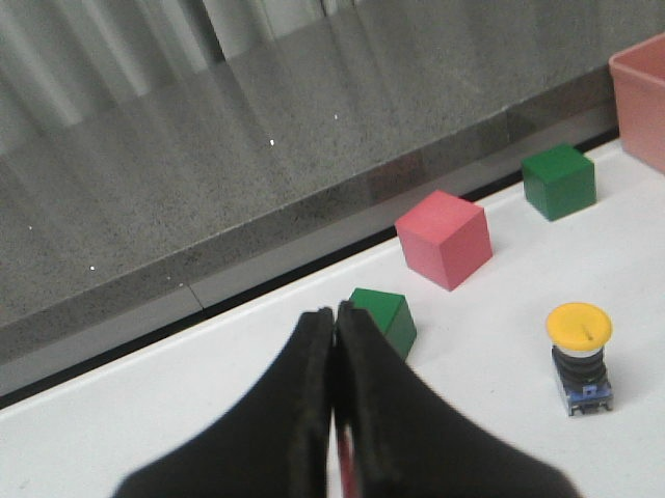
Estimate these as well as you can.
From this vantage point, how far off is point 429,47, in inches? Roughly is fine. -> 28 inches
Where along the depth axis is point 260,398, counting from the camera, in inches? Roughly is fine. -> 3 inches
Kindly provide the distance between point 443,438 and point 69,195. Use inches. Roughly is fine. -> 30 inches
Is point 82,29 or is point 349,339 the farther one from the camera? -> point 82,29
Is point 69,195 further back in the scene than point 443,438? -> yes
what is distance of point 99,196 to the camera
Use inches. Roughly is fine. -> 27 inches
